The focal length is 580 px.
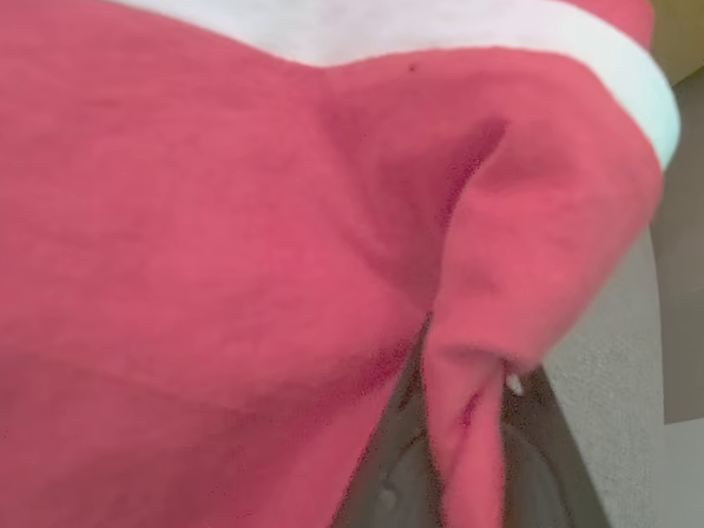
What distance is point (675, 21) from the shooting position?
372 millimetres

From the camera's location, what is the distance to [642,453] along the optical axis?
0.950 ft

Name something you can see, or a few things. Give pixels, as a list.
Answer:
- garment [63,274]

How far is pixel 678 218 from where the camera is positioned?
15.74 inches

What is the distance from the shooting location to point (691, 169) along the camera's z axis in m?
0.408

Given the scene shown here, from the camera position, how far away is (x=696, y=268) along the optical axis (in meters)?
0.369
